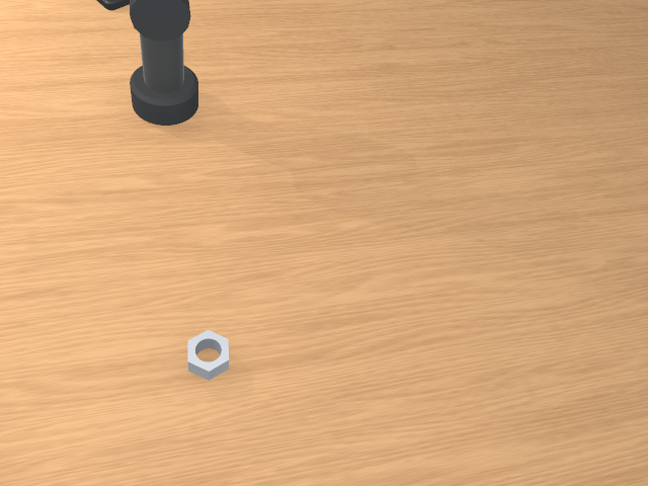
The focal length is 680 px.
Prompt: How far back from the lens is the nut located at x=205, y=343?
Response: 558 millimeters

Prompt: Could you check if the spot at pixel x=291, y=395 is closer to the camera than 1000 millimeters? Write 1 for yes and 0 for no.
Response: 1

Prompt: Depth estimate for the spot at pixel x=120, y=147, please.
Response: 681 millimeters

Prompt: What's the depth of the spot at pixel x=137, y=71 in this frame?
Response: 698 millimeters

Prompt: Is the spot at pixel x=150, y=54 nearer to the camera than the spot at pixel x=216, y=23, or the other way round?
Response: The spot at pixel x=150, y=54

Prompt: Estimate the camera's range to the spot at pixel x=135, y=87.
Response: 685 millimeters

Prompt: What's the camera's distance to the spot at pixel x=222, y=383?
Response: 549 millimeters

